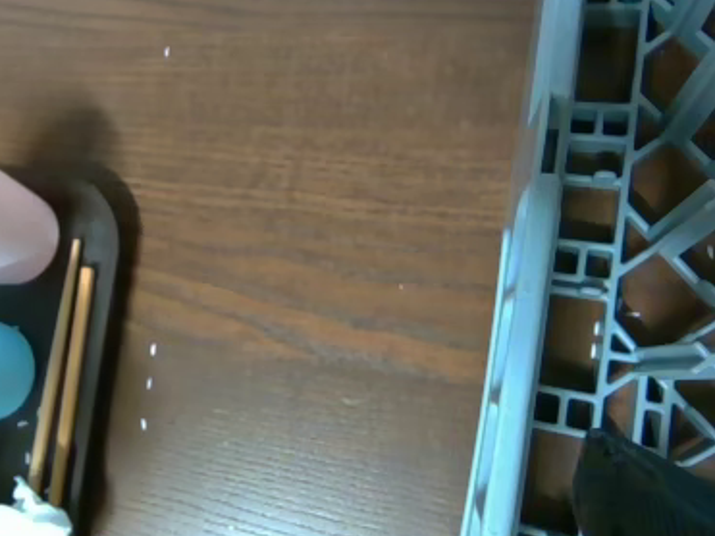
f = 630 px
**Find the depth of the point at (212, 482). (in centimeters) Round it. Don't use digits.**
thirty-three centimetres

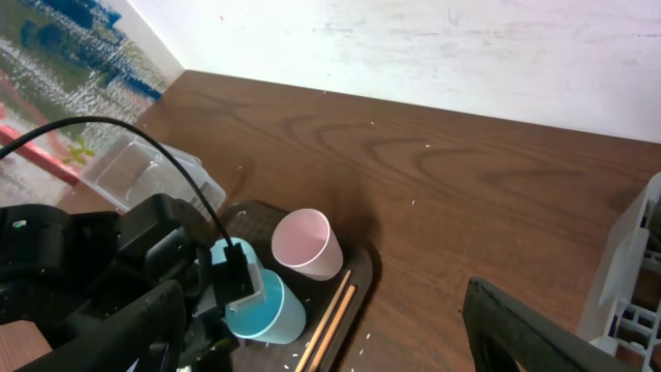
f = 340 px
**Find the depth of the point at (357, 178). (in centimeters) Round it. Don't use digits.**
fifty-three centimetres

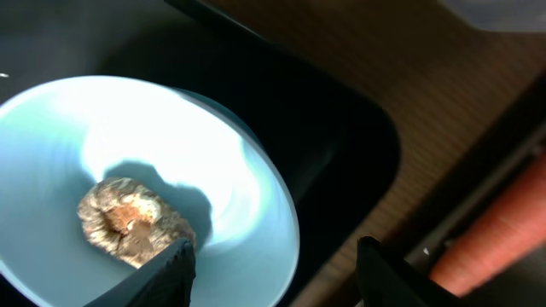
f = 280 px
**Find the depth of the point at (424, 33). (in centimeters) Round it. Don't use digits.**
twelve centimetres

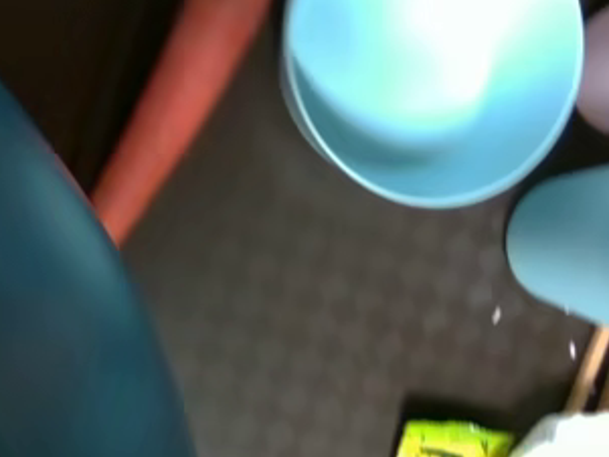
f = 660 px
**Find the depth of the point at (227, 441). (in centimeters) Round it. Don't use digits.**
twenty-nine centimetres

